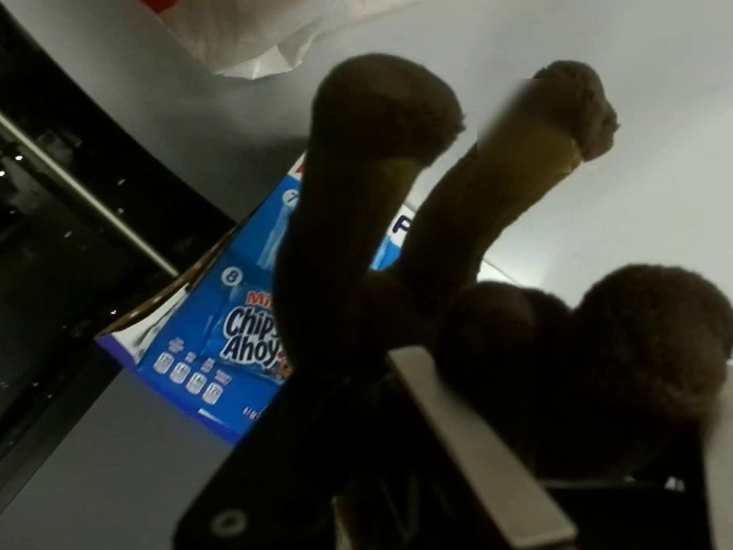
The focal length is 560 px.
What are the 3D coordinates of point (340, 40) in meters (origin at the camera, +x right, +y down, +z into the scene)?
(-0.017, -0.157, 0.378)

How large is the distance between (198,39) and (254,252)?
0.548 feet

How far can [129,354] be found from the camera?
419 mm

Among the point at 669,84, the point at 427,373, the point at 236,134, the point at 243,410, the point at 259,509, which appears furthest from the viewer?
the point at 236,134

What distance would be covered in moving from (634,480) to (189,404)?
0.366 m

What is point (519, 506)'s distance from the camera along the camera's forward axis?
0.073 m

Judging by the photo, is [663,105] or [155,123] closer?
[663,105]

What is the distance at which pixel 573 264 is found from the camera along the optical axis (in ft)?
1.404

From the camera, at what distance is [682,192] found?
315 mm

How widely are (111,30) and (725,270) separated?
1.814ft

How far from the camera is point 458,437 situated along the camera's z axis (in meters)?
0.093

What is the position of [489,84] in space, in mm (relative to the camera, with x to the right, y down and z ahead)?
(74, -114, 333)

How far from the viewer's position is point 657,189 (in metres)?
0.323

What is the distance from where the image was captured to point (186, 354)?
419 millimetres

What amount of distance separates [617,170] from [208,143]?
444mm

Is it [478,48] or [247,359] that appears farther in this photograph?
[247,359]

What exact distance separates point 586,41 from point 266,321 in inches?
11.07

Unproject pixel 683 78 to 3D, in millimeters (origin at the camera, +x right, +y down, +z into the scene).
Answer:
(152, -95, 261)

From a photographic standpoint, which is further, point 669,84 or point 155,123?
point 155,123

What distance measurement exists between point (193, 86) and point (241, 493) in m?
0.517

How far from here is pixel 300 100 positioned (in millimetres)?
458

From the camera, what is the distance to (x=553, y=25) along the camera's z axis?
27.8 centimetres

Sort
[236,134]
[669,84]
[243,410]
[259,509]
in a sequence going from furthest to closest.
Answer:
[236,134]
[243,410]
[669,84]
[259,509]
